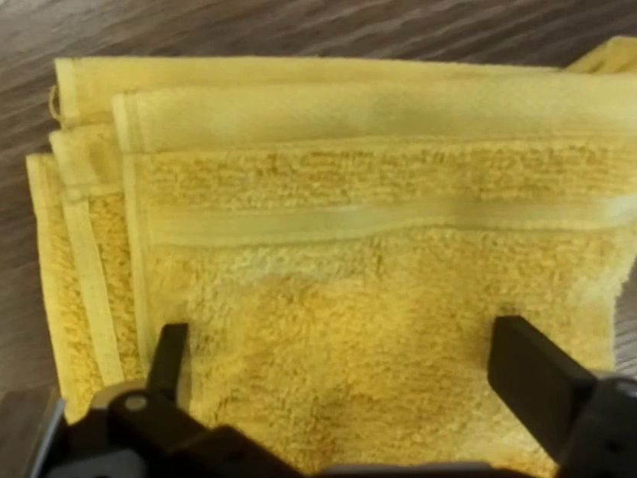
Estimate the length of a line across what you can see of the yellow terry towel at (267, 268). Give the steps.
True size ≈ 16.4 cm
Endpoints: (42, 277), (636, 254)
Apparent size = √((636 - 42)² + (277 - 254)²) = 594 px
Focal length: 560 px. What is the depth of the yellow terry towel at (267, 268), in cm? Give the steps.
Distance from the camera = focal length × true size / apparent size = 560 × 16.4 / 594 = 15.5 cm
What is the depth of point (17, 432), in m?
0.100
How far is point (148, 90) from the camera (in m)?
0.138
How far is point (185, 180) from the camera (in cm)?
14.3
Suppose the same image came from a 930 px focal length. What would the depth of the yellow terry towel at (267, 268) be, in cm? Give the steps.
Distance from the camera = focal length × true size / apparent size = 930 × 16.4 / 594 = 25.7 cm
